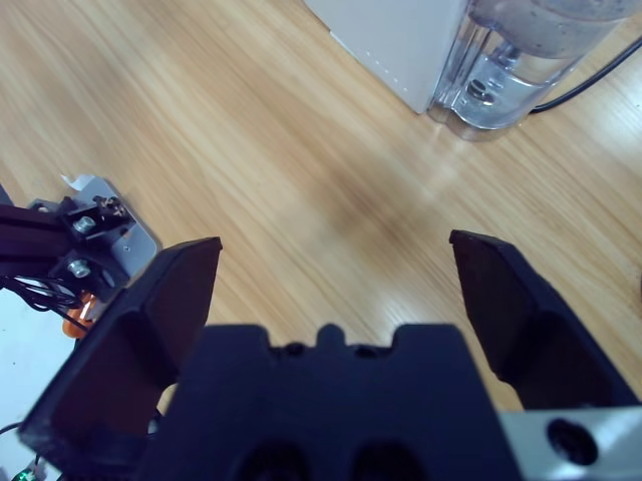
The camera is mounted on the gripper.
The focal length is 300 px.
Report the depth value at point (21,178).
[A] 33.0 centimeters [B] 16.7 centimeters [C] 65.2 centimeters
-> [A] 33.0 centimeters
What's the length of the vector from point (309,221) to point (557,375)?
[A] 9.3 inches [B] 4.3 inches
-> [A] 9.3 inches
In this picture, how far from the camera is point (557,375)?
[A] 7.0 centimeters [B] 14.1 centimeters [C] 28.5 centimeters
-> [A] 7.0 centimeters
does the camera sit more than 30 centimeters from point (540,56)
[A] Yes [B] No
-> [B] No
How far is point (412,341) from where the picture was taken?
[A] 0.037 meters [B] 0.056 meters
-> [B] 0.056 meters
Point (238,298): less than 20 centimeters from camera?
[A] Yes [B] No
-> [B] No
